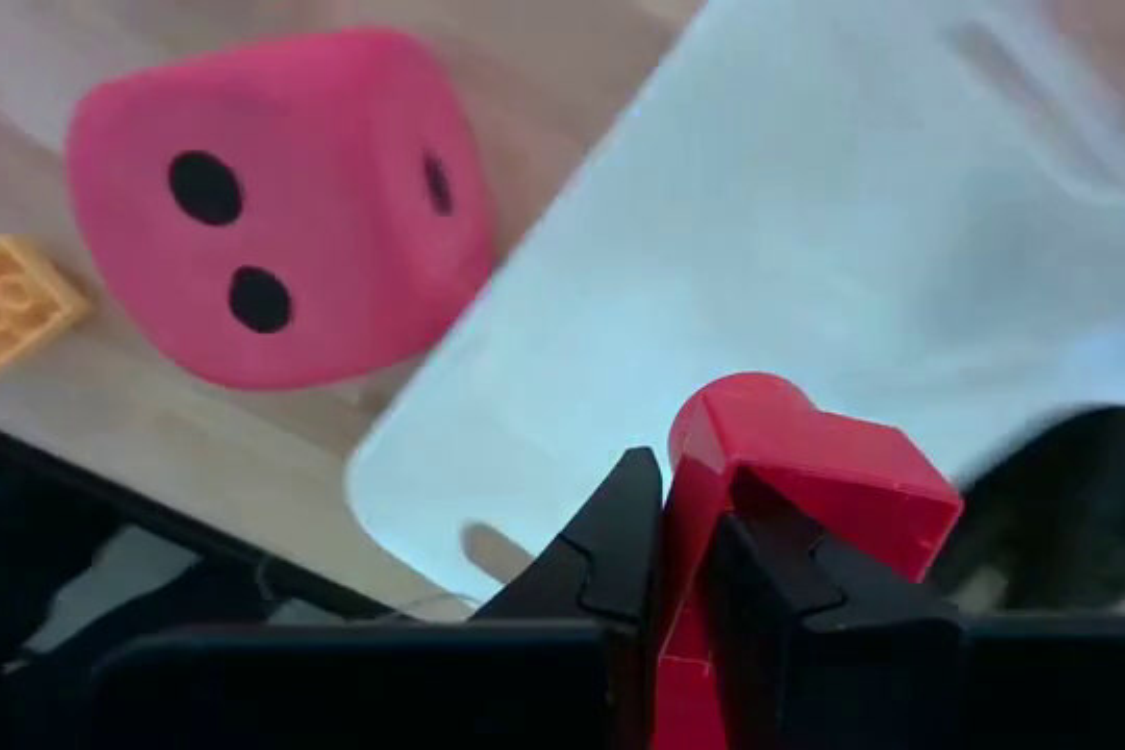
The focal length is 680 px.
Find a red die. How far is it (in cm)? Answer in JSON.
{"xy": [280, 190], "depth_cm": 15.3}
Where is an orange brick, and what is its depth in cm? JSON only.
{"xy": [21, 303], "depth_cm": 24.2}
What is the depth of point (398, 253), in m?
0.164
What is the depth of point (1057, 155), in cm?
14.4
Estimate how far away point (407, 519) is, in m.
0.197
